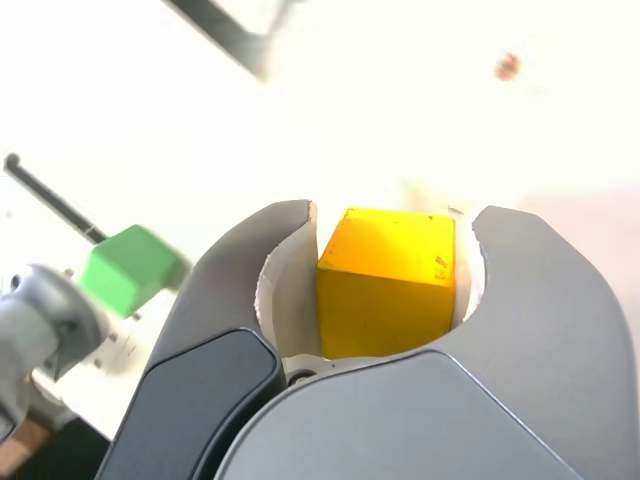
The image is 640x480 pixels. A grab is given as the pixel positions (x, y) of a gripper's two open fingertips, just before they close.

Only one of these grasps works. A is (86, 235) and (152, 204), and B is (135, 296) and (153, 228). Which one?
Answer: B

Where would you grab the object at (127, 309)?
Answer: [[106, 235], [177, 291]]

